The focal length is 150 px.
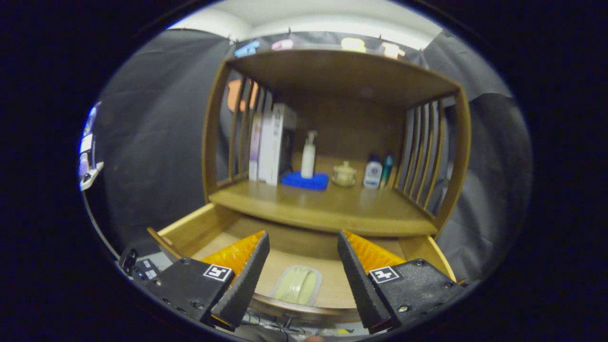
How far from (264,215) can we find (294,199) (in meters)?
0.109

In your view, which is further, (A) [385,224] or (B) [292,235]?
(B) [292,235]

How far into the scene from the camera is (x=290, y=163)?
1.916 ft

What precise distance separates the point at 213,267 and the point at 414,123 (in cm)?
59.5

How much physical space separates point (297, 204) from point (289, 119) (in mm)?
309

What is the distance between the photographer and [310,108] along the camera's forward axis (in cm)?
55.1

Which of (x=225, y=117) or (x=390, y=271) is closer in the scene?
(x=390, y=271)

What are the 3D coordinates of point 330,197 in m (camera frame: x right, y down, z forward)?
(0.061, 0.076, 0.408)

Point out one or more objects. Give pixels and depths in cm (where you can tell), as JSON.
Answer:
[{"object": "wooden drawer", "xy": [199, 223], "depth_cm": 25.4}, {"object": "countertop stand white boxes", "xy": [274, 145], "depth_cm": 43.7}, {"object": "white pump bottle", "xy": [308, 156], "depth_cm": 54.8}, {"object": "small glass jar", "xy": [344, 175]}, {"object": "clear wrapper", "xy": [297, 284]}, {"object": "blue cloth", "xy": [305, 181], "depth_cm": 46.8}]

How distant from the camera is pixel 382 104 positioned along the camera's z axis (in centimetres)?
47.5

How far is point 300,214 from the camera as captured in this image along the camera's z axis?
29.6 cm

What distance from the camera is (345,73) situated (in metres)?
0.310

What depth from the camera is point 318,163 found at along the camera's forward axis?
0.598 metres

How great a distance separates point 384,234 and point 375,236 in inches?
6.65

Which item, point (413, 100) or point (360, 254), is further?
point (413, 100)

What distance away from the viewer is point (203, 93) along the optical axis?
2.608 ft

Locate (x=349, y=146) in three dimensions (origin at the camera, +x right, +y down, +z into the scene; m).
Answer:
(0.158, -0.119, 0.561)

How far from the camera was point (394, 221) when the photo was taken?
28.4 centimetres
